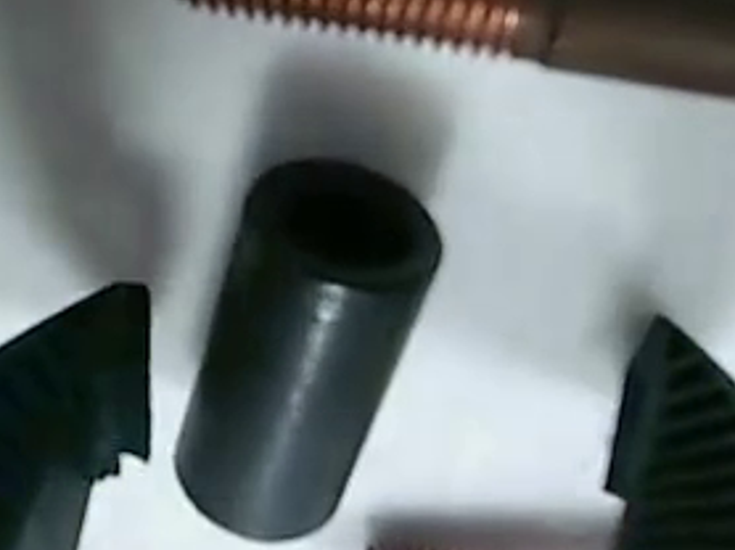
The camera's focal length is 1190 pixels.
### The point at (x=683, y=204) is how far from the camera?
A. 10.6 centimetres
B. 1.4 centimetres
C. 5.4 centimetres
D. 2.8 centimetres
A.

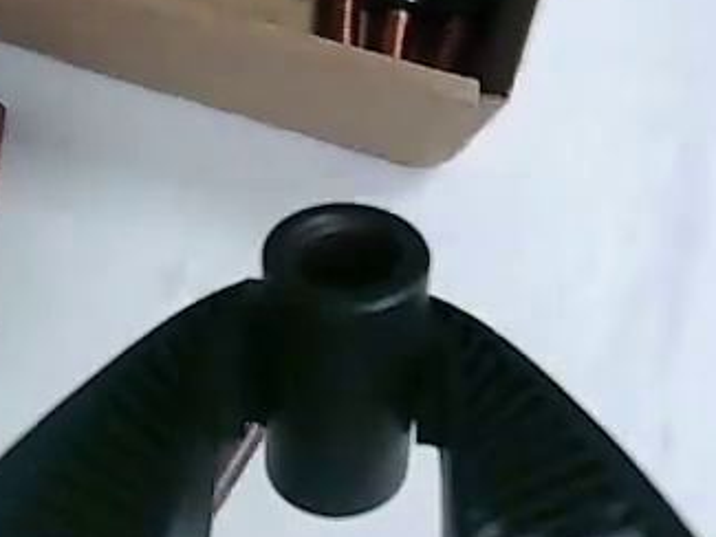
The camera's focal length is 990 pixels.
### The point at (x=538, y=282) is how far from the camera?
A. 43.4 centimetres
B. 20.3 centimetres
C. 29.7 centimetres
C.

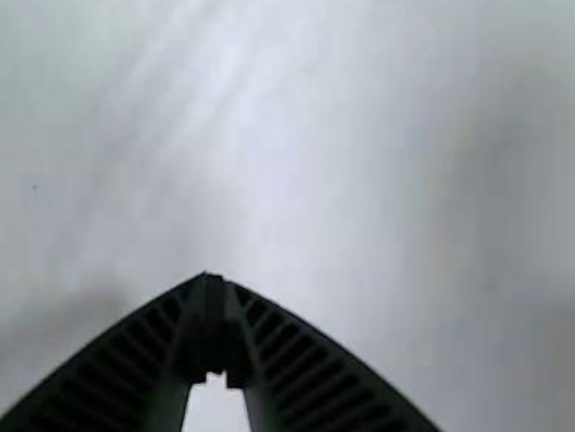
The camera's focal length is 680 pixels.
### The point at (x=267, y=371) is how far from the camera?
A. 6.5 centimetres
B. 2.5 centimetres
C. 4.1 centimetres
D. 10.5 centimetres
D.

